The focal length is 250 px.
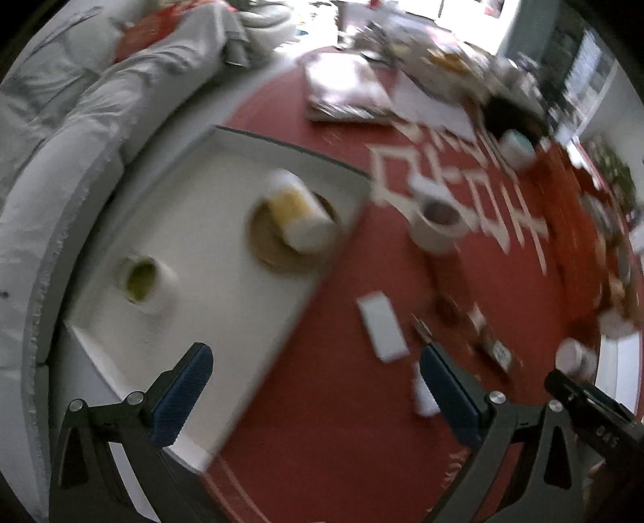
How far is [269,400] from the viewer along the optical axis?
170 millimetres

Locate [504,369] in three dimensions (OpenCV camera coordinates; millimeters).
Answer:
(174, 87, 166)

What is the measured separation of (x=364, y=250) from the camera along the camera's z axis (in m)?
0.22

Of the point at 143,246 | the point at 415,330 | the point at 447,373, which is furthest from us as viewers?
the point at 143,246

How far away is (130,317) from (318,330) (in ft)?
0.59

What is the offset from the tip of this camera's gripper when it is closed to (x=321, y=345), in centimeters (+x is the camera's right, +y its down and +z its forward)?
(0.5, 2.0, 5.7)

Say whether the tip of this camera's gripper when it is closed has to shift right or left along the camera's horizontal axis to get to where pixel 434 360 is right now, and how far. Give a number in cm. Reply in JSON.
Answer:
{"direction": "right", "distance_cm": 5.1}

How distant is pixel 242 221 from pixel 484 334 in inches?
9.99

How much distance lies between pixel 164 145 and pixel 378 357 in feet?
4.15

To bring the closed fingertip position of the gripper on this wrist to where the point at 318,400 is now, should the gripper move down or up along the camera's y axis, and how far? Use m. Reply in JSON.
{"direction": "down", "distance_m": 0.060}

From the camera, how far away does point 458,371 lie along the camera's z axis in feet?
0.26

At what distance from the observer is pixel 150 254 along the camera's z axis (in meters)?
0.21

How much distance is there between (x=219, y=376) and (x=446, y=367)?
16.2cm

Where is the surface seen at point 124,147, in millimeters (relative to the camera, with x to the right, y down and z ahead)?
(-686, -459, 598)

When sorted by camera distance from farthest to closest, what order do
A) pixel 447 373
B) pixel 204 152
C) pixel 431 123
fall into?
pixel 431 123
pixel 204 152
pixel 447 373

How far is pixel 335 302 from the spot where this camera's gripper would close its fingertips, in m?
0.07

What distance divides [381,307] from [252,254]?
4.62 inches

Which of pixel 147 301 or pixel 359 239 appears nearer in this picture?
pixel 147 301

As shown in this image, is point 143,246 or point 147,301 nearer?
point 147,301

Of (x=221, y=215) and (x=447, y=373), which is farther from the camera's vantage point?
(x=221, y=215)

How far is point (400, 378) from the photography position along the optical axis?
177 millimetres

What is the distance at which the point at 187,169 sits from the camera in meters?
0.24

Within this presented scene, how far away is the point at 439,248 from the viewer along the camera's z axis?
20.0 cm

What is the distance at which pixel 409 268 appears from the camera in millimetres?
213

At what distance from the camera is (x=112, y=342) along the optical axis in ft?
0.58

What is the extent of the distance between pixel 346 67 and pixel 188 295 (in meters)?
0.47

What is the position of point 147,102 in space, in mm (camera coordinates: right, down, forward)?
(-631, -649, 591)
